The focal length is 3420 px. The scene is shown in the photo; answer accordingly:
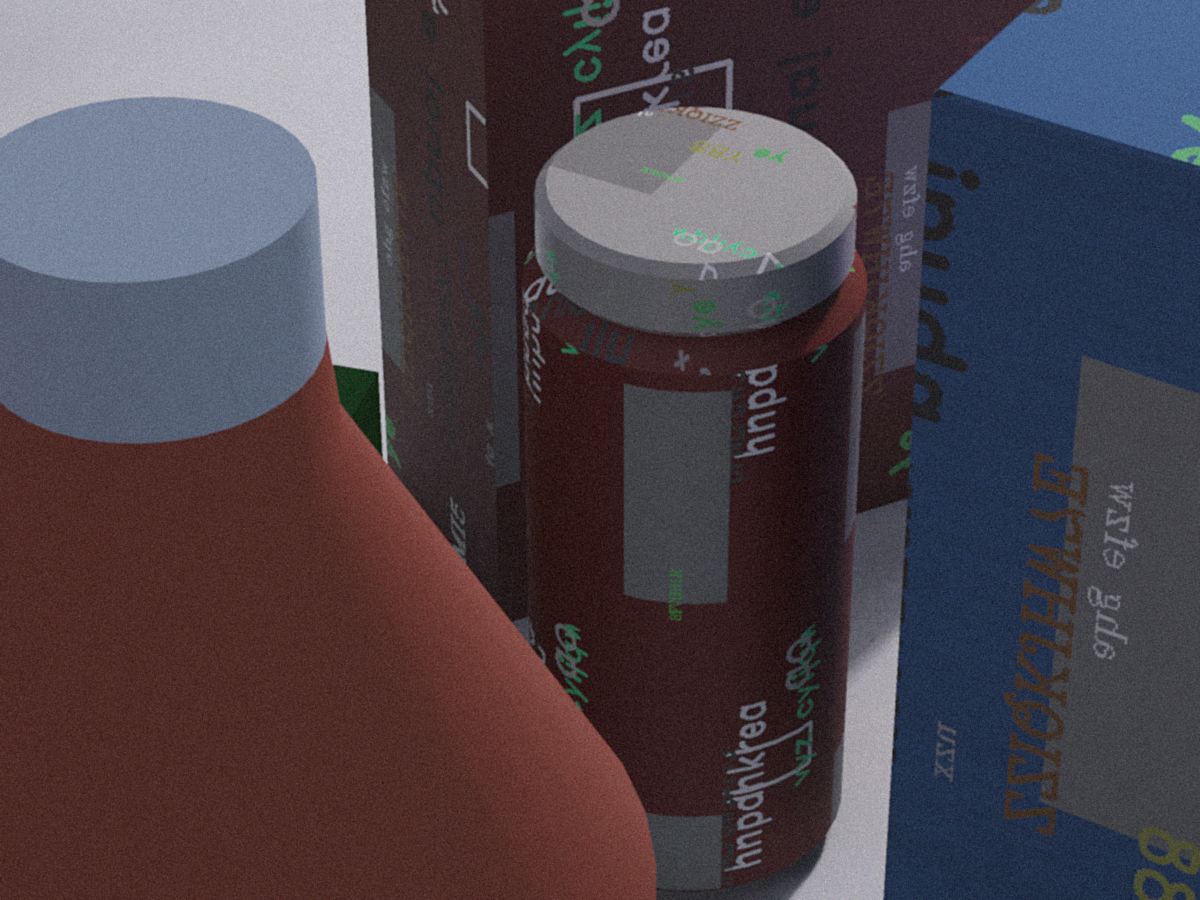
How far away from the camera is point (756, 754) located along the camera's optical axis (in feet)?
2.11

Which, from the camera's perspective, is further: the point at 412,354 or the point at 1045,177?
the point at 412,354

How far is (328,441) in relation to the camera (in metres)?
0.30

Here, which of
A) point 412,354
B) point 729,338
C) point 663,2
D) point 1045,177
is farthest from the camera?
point 412,354

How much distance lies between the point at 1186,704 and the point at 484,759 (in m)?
0.28

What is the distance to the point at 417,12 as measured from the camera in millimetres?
680

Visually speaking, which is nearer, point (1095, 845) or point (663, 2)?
point (1095, 845)

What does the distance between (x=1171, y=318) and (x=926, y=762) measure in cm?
11.3

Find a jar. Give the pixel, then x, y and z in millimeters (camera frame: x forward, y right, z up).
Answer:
(699, 472), at (602, 18, -4)

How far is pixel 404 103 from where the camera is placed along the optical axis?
2.301 ft

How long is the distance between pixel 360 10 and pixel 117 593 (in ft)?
2.25

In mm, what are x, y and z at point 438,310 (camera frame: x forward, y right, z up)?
(717, -34, 29)

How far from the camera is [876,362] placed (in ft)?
2.44

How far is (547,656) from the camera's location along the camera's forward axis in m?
0.65

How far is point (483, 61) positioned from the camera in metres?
0.66

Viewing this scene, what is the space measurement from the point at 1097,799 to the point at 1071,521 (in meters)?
0.06

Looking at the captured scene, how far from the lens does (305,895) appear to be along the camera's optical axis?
0.970 ft

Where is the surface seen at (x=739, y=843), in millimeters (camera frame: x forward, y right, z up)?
(655, 27, -75)
